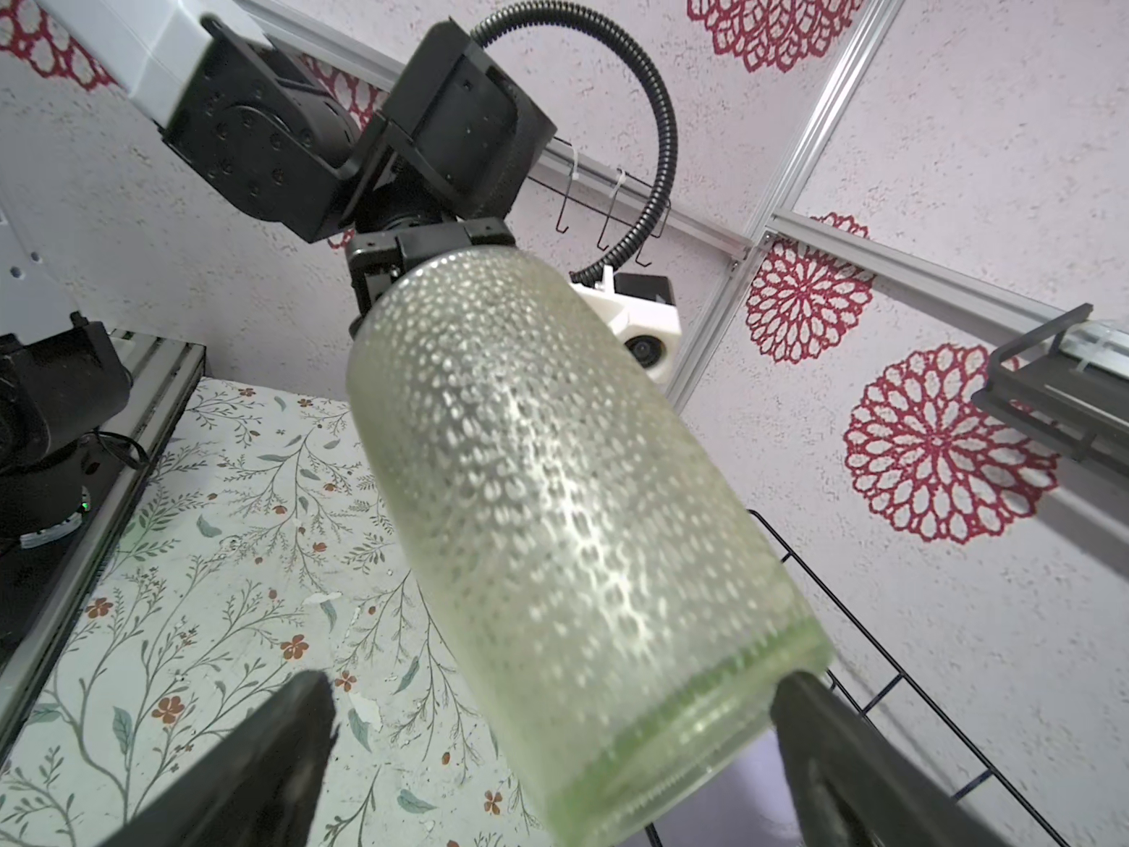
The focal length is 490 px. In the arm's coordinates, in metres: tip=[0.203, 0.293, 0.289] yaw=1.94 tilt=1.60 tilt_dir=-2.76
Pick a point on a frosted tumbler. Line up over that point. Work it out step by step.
Frosted tumbler: at (626, 622)
Spot straight below the gripper: (550, 699)
Offset right in the image ~ 0.006 m
Offset up in the image ~ 0.001 m
Image right, in the arm's axes = (cos(yaw), sin(yaw)) = (cos(1.94), sin(1.94)) = (-0.361, 0.933)
Image up, in the arm's axes = (-sin(yaw), cos(yaw)) = (-0.933, -0.361)
Move = offset right * image right + offset up * image up = 0.006 * (-0.361, 0.933) + 0.001 * (-0.933, -0.361) = (-0.003, 0.005) m
Goal = tip + move = (0.203, 0.293) + (-0.003, 0.005) = (0.200, 0.298) m
Distance to move = sqrt((-0.003)**2 + 0.005**2) = 0.006 m
Lined up before the move (within 0.02 m)? 0.006 < 0.02, so yes
